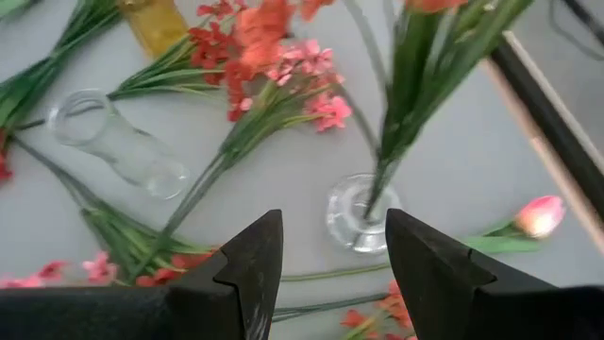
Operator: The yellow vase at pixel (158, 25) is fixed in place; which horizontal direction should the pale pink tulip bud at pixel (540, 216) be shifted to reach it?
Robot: left
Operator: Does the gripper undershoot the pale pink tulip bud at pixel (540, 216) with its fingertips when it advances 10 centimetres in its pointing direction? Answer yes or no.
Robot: yes
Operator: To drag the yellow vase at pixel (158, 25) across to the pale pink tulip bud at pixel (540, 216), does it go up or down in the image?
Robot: down
